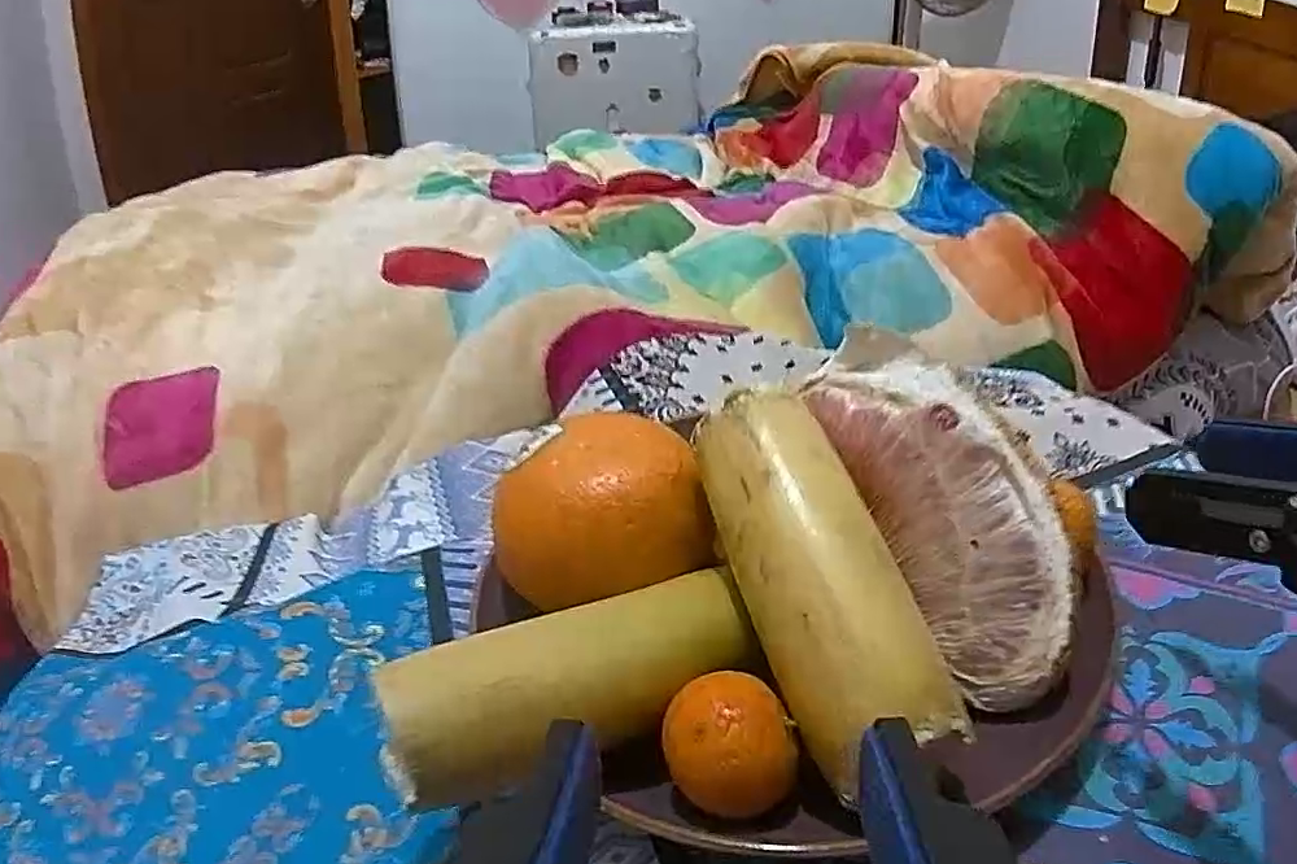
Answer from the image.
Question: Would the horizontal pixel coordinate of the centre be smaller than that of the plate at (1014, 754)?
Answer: yes

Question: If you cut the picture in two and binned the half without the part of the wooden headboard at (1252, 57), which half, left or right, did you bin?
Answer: left

